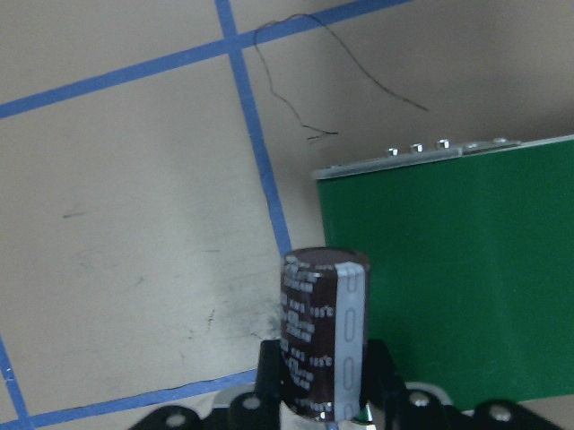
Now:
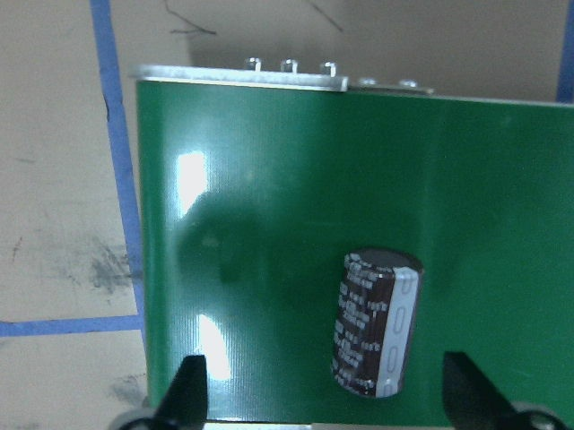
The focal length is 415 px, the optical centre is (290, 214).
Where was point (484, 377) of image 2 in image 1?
on the gripper
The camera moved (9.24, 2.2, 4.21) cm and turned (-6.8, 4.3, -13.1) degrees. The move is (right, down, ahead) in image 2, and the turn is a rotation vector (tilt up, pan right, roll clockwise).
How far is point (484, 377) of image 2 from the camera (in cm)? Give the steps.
Match in image 1: it moves with the camera, so can't triangulate
Estimated depth ≈ 12.6 cm
